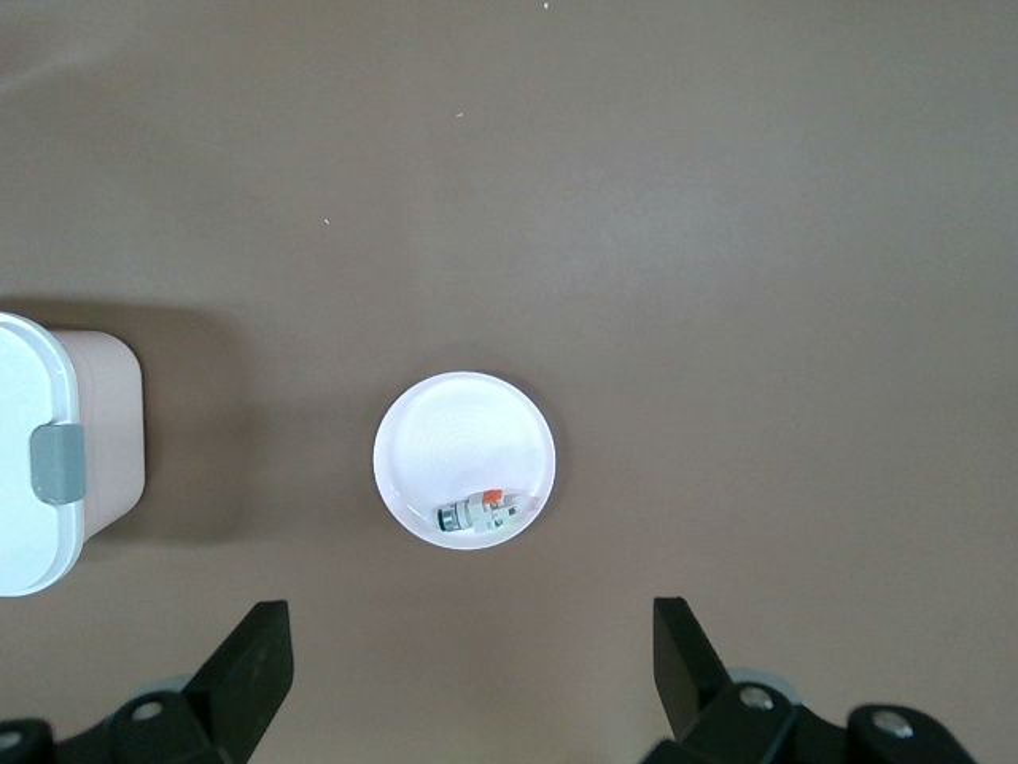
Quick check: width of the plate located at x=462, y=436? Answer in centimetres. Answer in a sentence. The plate located at x=462, y=436 measures 18.3 centimeters across.
